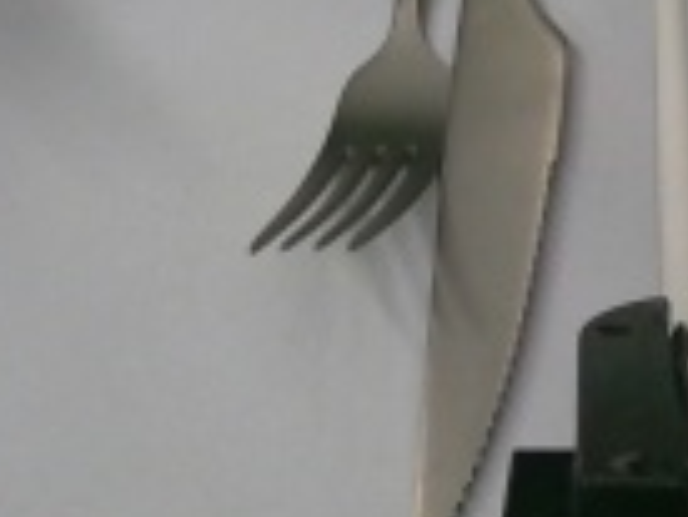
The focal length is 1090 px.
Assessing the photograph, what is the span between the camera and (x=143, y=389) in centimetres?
19.7

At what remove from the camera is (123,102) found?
230 mm

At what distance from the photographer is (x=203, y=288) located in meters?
0.202

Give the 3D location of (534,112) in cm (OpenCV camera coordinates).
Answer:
(3.4, -2.6, 19.2)

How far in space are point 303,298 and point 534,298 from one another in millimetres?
41

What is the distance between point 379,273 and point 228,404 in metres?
0.033

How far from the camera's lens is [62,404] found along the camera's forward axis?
201 millimetres

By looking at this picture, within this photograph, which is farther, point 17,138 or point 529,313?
point 17,138

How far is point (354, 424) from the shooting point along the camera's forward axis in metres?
0.180

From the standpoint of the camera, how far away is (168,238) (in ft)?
0.689

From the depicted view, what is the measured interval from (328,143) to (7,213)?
6.4cm

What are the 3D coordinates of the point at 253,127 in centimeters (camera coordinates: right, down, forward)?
(-1.6, -2.4, 21.6)

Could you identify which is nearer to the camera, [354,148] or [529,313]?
[529,313]

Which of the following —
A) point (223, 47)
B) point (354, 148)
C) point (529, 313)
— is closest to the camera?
point (529, 313)

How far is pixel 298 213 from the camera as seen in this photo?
0.202 metres

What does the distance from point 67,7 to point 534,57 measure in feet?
0.341

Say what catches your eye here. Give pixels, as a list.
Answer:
- smooth white plastic chopstick (680, 158)

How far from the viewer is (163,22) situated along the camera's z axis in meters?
0.237
